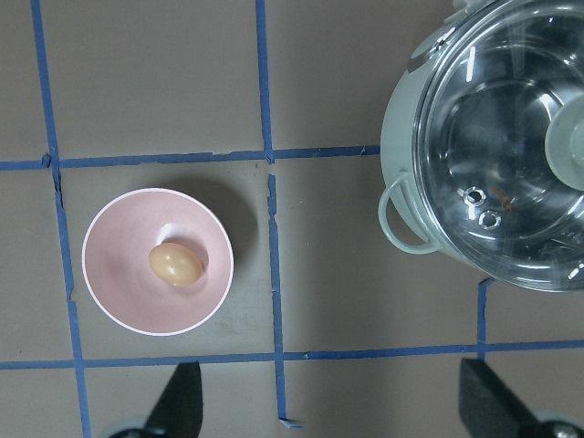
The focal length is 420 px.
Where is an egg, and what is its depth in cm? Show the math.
Location: (175, 264)
Edges: (158, 245), (195, 282)
Size in the image = √((195 - 158)² + (282 - 245)²) = 52 px
Real size ≈ 5.6 cm
Depth = focal length × real size / size in the image = 420 × 5.6 / 52 = 45.2 cm
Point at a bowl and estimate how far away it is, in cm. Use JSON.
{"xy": [114, 296], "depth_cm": 44.2}
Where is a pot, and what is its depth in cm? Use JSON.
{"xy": [401, 119], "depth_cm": 37.6}
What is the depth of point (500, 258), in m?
0.35
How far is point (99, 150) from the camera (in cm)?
46.9
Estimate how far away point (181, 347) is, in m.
0.50
